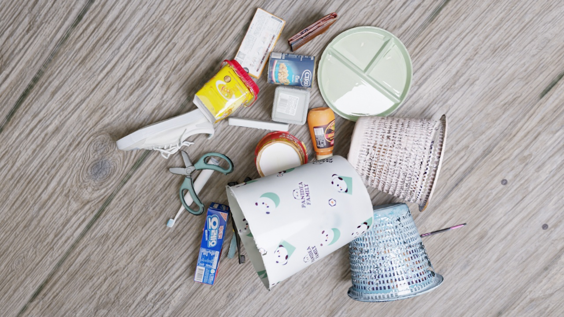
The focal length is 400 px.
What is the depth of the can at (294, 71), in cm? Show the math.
Edges: (268, 67), (314, 71)
True span across the line of sight ≈ 11.1 cm
Span in the image = √((314 − 268)² + (71 − 67)²) = 46 px
Depth = focal length × true span / span in the image = 400 × 11.1 / 46 = 96.5 cm
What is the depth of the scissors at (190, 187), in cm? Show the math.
Edges: (225, 155), (185, 209)
True span across the line of sight ≈ 17.0 cm
Span in the image = √((225 − 185)² + (209 − 155)²) = 67 px
Depth = focal length × true span / span in the image = 400 × 17.0 / 67 = 101.5 cm
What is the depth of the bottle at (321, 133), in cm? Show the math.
Edges: (318, 107), (327, 157)
True span across the line of sight ≈ 12.6 cm
Span in the image = √((327 − 318)² + (157 − 107)²) = 51 px
Depth = focal length × true span / span in the image = 400 × 12.6 / 51 = 98.8 cm
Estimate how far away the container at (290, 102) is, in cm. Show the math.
Edges: (294, 86), (288, 123)
True span across the line of sight ≈ 8.9 cm
Span in the image = √((294 − 288)² + (123 − 86)²) = 37 px
Depth = focal length × true span / span in the image = 400 × 8.9 / 37 = 96.2 cm
